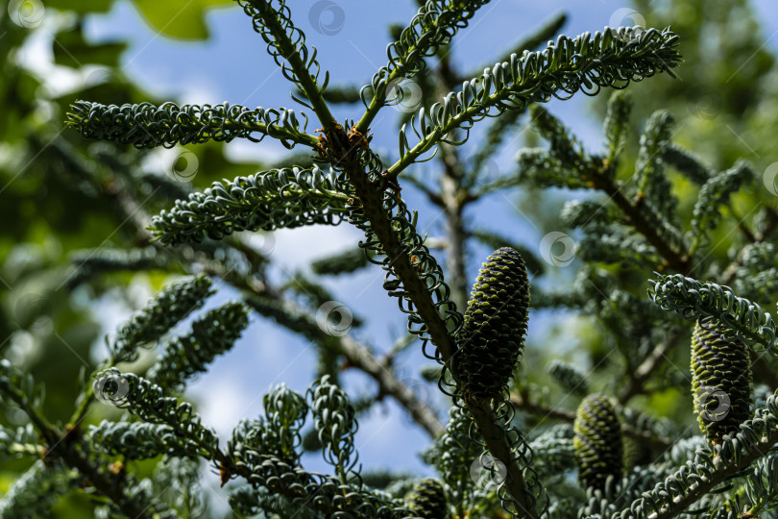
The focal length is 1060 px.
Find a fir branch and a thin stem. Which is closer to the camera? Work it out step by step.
Fir branch: at (543, 83), depth ≈ 37.5 cm
Thin stem: at (644, 225), depth ≈ 54.6 cm
Comparison: 37.5 < 54.6
Answer: fir branch
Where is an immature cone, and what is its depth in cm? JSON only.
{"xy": [494, 326], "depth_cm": 39.0}
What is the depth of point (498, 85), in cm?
37.4
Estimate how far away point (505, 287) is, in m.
0.397
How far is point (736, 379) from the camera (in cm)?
40.3
